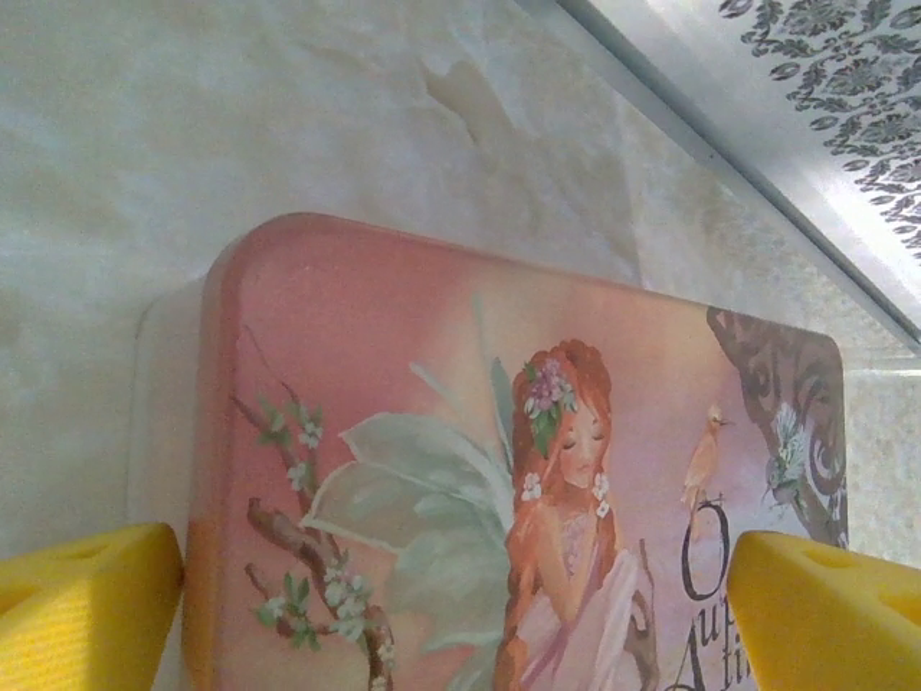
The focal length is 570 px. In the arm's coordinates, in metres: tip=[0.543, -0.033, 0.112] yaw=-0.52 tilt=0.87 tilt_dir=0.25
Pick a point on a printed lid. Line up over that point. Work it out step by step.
Printed lid: pixel (490, 491)
Spot straight below the gripper: (432, 549)
Gap right in the picture ~ 0.013 m
Gap up in the picture ~ 0.009 m
Picture right, in the arm's axes = (cos(yaw), sin(yaw)) = (cos(-0.52), sin(-0.52)) = (0.868, -0.497)
Picture up, in the arm's axes = (-sin(yaw), cos(yaw)) = (0.497, 0.868)
Move = gap right * picture right + gap up * picture up = 0.013 * (0.868, -0.497) + 0.009 * (0.497, 0.868) = (0.016, 0.001) m
Goal = tip + move = (0.543, -0.033) + (0.016, 0.001) = (0.559, -0.032) m
Length of the move = sqrt(0.016**2 + 0.001**2) = 0.016 m
Lined up before moving (within 0.02 m)? 0.016 < 0.02, so yes
